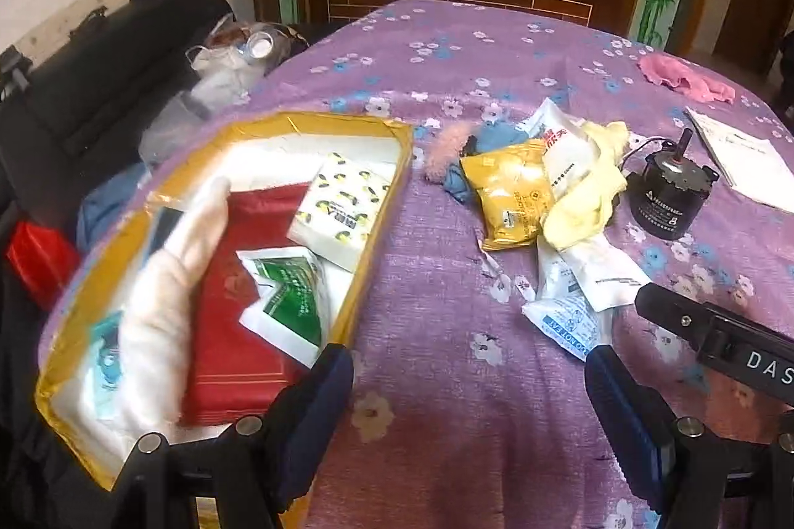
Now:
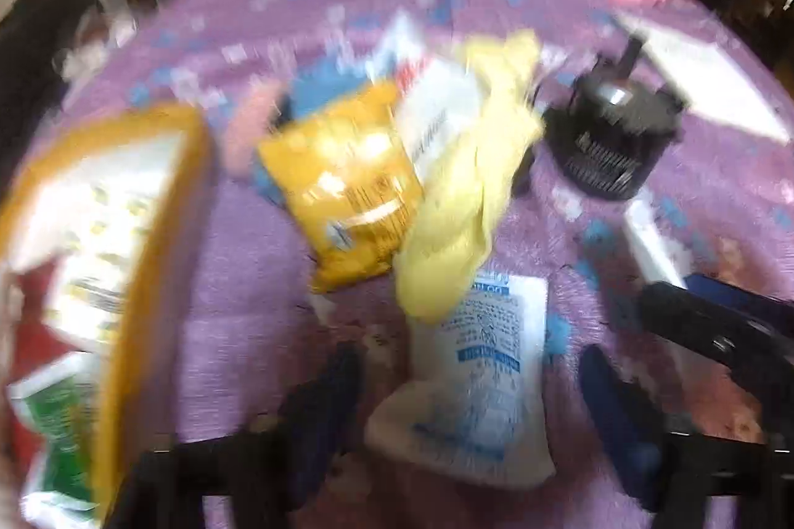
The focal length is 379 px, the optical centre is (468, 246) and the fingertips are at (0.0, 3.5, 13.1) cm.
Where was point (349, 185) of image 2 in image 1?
[518, 192]
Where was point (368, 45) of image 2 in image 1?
[522, 114]
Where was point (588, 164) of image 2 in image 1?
[651, 211]
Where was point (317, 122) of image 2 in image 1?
[502, 154]
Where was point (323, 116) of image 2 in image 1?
[503, 152]
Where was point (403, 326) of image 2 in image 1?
[536, 276]
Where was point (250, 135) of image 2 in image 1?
[445, 154]
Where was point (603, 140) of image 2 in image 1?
[662, 197]
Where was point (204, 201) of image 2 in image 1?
[404, 187]
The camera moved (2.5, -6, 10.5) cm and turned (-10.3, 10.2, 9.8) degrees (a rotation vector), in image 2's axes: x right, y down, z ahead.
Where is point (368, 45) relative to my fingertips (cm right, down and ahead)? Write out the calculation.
In image 1: (522, 114)
Lens distortion: too large to triangulate
Depth by eye ≈ 23.5 cm
Right of the camera ≈ -7.1 cm
Down from the camera ≈ -14.2 cm
Offset = (right, down, depth) - fingertips = (-7.1, -14.2, 23.5) - (0.0, 3.5, 13.1) = (-7.1, -17.7, 10.4) cm
Is that point where the fingertips would close? no
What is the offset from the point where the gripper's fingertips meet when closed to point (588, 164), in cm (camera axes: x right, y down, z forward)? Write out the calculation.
In image 1: (651, 211)
Lens distortion: too large to triangulate
Depth by eye ≈ 18.6 cm
Right of the camera ≈ 6.2 cm
Down from the camera ≈ -4.2 cm
Offset = (right, down, depth) - fingertips = (6.2, -4.2, 18.6) - (0.0, 3.5, 13.1) = (6.2, -7.7, 5.5) cm
Is that point where the fingertips would close? no
